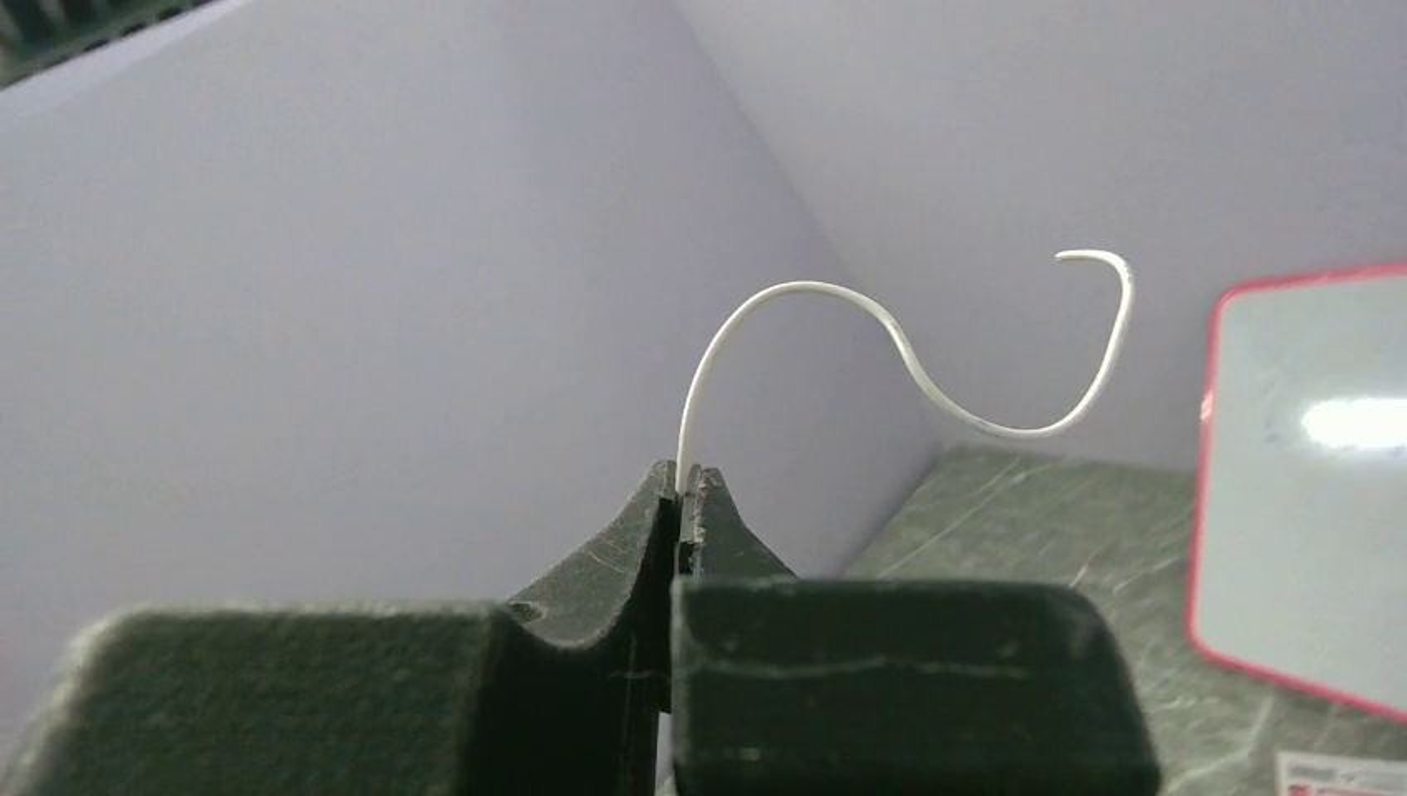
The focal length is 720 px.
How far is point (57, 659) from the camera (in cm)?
57.9
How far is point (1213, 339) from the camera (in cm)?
58.5
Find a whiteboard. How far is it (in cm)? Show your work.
Position in the image: (1311, 481)
Endpoints: (1295, 276), (1295, 685)
Size in the image = 685 - 276 = 409 px
True size: about 29.8 cm
Depth = focal length * true size / size in the image = 720 * 29.8 / 409 = 52.5 cm
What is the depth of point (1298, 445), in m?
0.523
